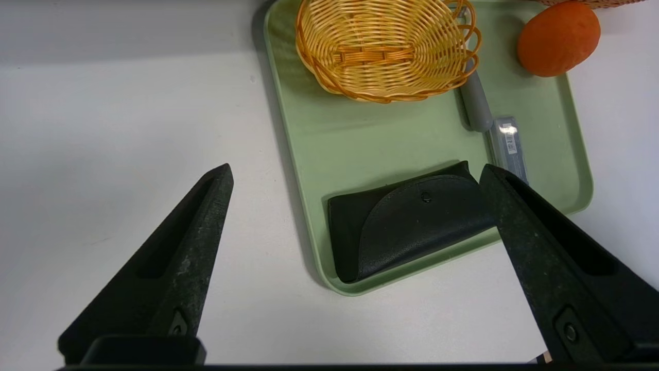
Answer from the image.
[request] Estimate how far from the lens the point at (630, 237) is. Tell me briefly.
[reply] From the lens, the point at (630, 237) is about 443 millimeters away.
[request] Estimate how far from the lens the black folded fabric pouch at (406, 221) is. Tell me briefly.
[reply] From the lens, the black folded fabric pouch at (406, 221) is about 278 millimeters away.
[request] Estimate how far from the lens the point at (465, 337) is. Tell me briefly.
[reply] From the lens, the point at (465, 337) is about 334 millimeters away.
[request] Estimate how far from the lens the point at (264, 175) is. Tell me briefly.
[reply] From the lens, the point at (264, 175) is about 278 millimeters away.
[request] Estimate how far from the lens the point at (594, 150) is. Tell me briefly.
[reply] From the lens, the point at (594, 150) is about 435 millimeters away.
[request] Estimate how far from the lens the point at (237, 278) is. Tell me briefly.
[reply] From the lens, the point at (237, 278) is about 263 millimeters away.
